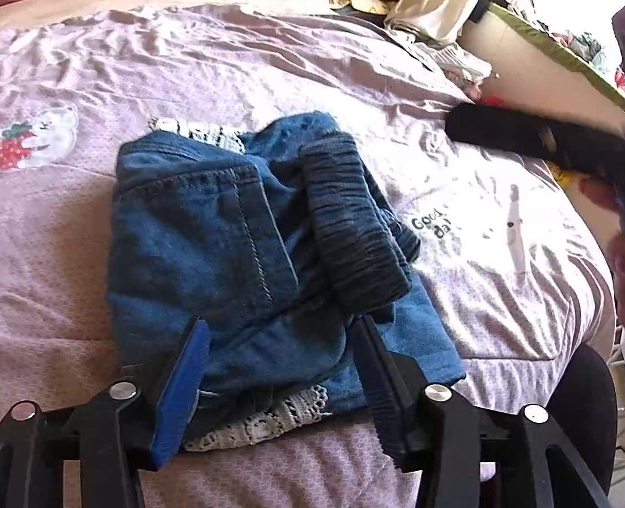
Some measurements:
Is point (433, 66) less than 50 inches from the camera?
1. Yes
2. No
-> 1.
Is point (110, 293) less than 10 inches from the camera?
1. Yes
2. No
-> 1.
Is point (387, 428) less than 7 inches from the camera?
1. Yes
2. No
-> 1.
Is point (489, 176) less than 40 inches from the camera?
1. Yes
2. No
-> 1.
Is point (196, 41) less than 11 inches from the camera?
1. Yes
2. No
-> 2.
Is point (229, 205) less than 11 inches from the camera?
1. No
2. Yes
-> 2.
